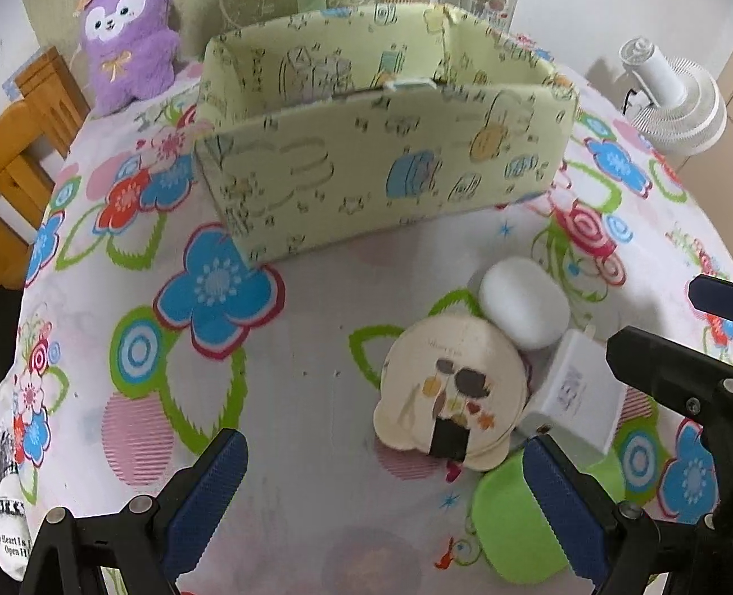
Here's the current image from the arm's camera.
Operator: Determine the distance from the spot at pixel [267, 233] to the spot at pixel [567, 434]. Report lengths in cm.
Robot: 17.5 cm.
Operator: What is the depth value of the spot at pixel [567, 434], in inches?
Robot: 4.9 in.
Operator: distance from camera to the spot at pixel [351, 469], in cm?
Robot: 15.1 cm.
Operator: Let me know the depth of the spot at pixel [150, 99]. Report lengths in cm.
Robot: 32.4 cm.
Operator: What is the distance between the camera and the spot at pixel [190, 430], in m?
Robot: 0.158 m.
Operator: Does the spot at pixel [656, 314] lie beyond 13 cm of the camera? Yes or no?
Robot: Yes.
